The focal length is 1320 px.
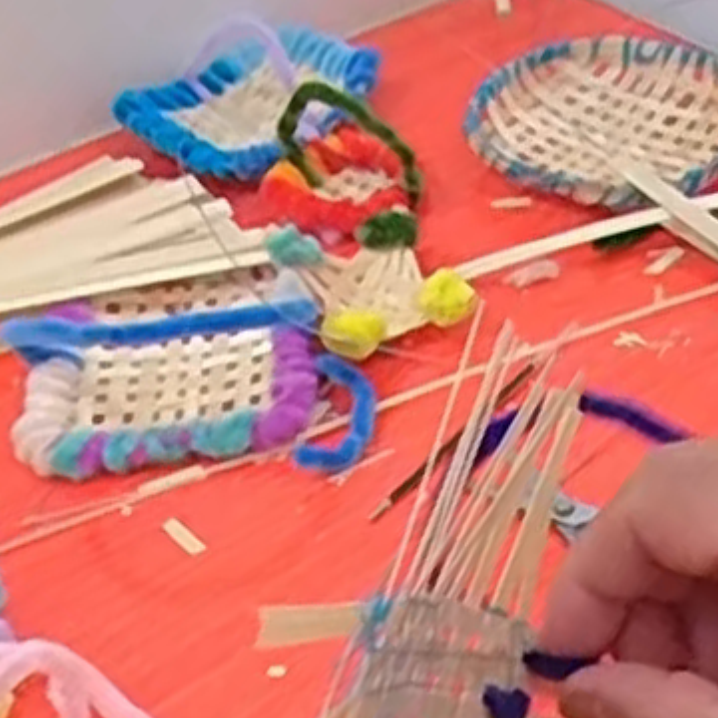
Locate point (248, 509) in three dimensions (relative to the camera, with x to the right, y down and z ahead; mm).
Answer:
(-33, 45, 401)

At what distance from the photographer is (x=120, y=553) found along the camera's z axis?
395 mm

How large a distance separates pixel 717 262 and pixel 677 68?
0.123m

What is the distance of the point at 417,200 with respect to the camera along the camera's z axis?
51.0 cm

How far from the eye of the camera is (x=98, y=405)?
442mm

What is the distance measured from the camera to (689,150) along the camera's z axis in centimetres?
51.9

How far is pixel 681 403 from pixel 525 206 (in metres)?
0.123

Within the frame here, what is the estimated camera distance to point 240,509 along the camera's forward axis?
40.1 cm

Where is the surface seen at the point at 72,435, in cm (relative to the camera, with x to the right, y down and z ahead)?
(-8.8, 2.4, 42.5)

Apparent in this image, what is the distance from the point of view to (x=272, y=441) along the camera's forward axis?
41.0cm

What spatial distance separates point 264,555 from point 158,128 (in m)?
0.229

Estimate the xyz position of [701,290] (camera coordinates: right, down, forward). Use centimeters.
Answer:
(11.9, -2.4, 45.1)

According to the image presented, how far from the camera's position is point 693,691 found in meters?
0.244

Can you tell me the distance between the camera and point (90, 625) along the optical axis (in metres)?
0.376

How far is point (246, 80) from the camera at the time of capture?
598 millimetres

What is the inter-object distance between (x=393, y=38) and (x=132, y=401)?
24.4cm

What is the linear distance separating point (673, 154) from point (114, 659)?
0.965ft
